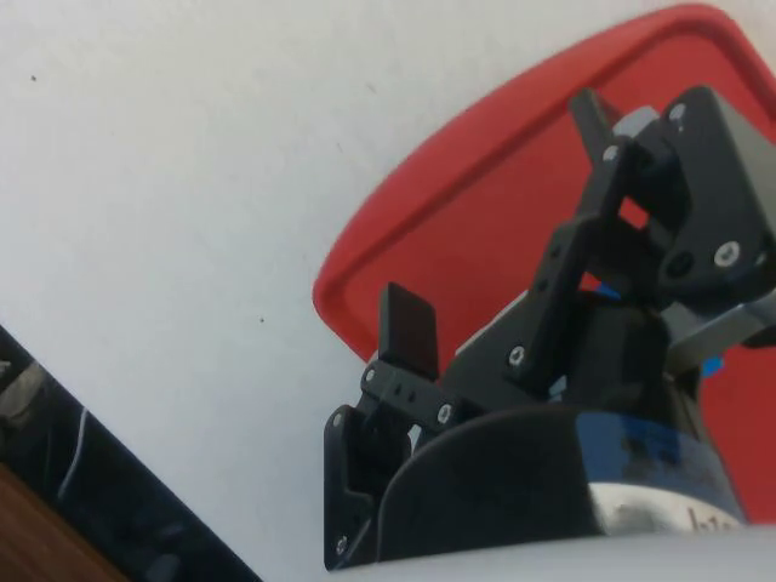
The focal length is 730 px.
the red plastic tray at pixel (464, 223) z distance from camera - 394 mm
